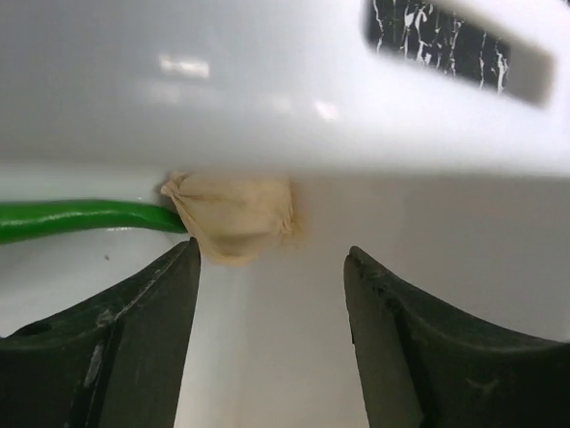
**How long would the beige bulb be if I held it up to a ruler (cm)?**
roughly 5.3 centimetres

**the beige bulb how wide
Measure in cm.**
roughly 3.6 centimetres

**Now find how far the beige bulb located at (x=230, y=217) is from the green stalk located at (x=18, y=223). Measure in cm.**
roughly 7.2 centimetres

